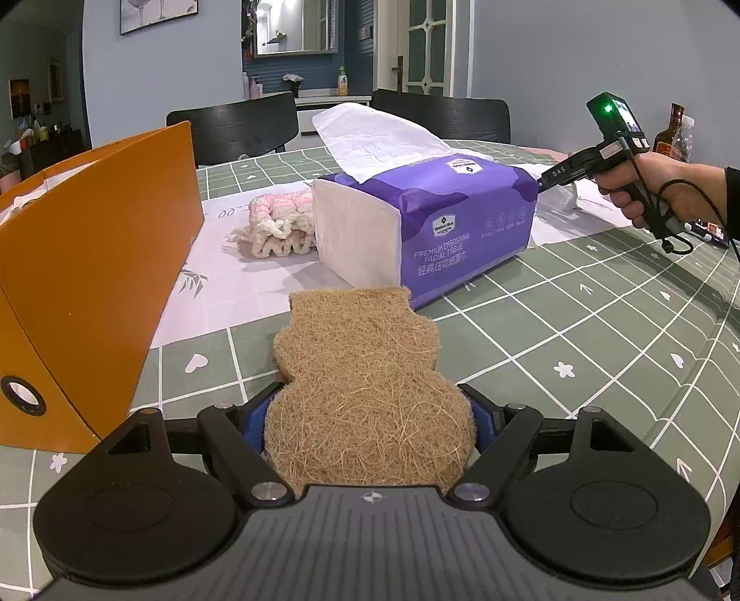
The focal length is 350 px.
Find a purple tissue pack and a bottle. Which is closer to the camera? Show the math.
Purple tissue pack: at (425, 226), depth ≈ 18.0 cm
Bottle: at (342, 74), depth ≈ 188.4 cm
Compare the depths: 18.0 < 188.4
Closer to the camera: purple tissue pack
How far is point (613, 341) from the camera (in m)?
0.192
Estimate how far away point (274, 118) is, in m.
0.893
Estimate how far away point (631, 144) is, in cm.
25.8
